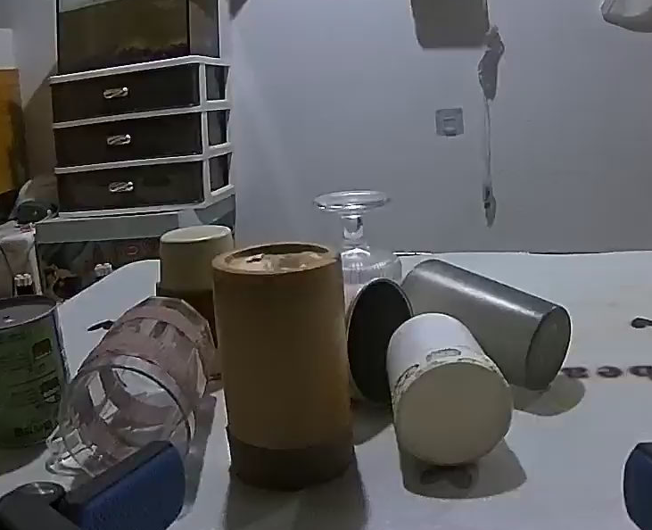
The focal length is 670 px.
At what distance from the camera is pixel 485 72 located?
4.326ft

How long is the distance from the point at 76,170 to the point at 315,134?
513 mm

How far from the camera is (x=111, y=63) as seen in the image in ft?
4.135

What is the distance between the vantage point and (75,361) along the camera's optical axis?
55.3cm

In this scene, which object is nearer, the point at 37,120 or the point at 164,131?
the point at 164,131

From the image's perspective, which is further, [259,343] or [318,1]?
[318,1]

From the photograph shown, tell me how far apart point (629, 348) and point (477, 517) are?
25.7 centimetres

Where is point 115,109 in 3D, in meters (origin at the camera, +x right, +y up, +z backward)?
(-0.419, 0.306, -1.246)

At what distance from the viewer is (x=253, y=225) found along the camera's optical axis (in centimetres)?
148.9

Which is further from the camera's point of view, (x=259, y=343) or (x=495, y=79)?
(x=495, y=79)

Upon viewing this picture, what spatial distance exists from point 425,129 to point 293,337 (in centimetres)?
111.2

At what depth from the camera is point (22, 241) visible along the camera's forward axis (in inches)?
48.25

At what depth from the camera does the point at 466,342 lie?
0.381m

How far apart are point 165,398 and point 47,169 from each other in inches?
54.06

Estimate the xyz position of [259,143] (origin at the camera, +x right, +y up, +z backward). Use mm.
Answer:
(-149, 266, -1445)

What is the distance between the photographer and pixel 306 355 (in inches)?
13.25

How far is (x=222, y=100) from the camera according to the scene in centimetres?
137.3

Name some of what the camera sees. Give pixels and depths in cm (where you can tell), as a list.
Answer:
- grey cup [487, 320]
- stemmed glass [355, 236]
- dark-mouthed cup [377, 325]: 46.0 cm
- clear striped glass [139, 383]
- green tin can [16, 369]: 39.6 cm
- white cup [447, 387]: 34.5 cm
